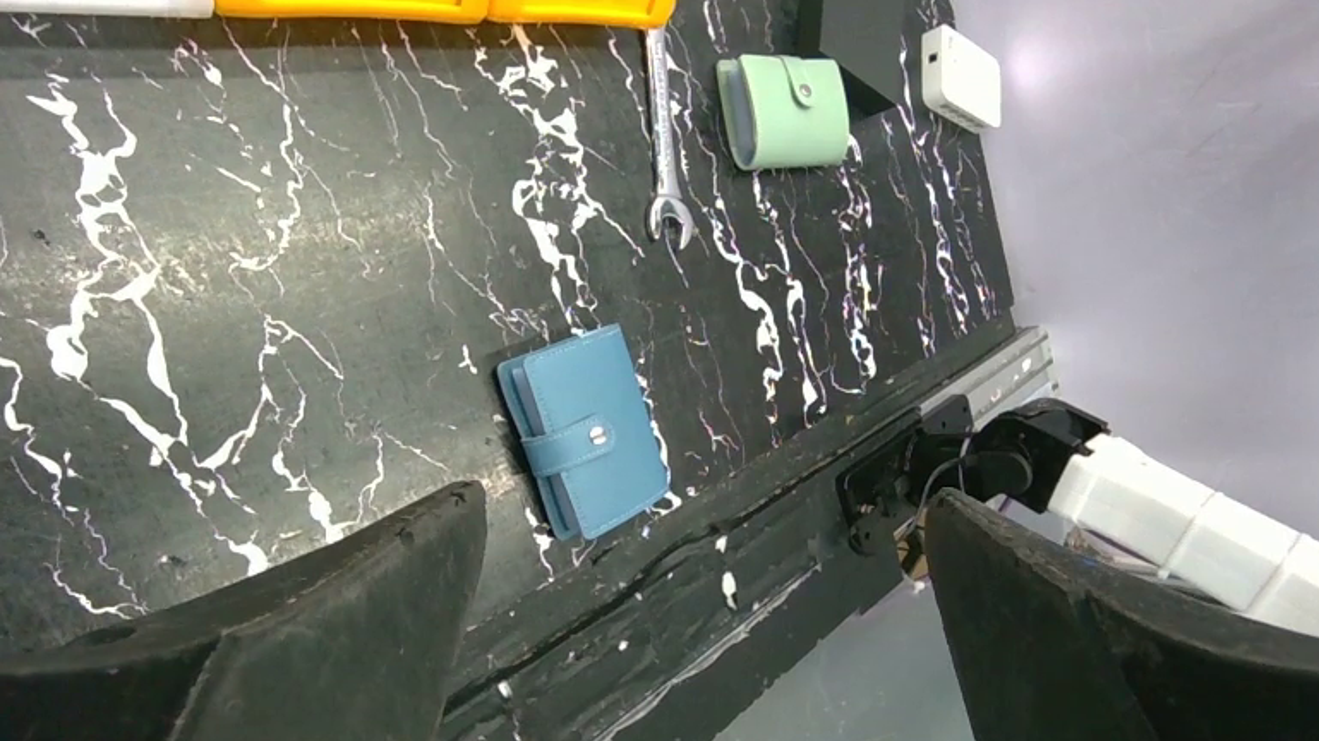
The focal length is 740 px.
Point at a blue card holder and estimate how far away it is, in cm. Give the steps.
Location: (568, 386)
Opposite edges: (555, 343), (618, 523)
Span in pixels = √((618 − 555)² + (523 − 343)²) = 191 px
Actual span ≈ 10.5 cm
Depth = focal length × actual span / span in pixels = 740 × 10.5 / 191 = 40.7 cm
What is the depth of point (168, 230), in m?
0.304
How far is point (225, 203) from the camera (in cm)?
31.8
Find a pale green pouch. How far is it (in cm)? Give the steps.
Location: (784, 103)
Opposite edges: (781, 57), (786, 166)
Span in pixels = √((786 − 781)² + (166 − 57)²) = 109 px
Actual span ≈ 7.4 cm
Depth = focal length × actual span / span in pixels = 740 × 7.4 / 109 = 50.2 cm
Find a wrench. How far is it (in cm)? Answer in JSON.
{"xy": [669, 208], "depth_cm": 47.7}
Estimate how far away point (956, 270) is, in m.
0.713
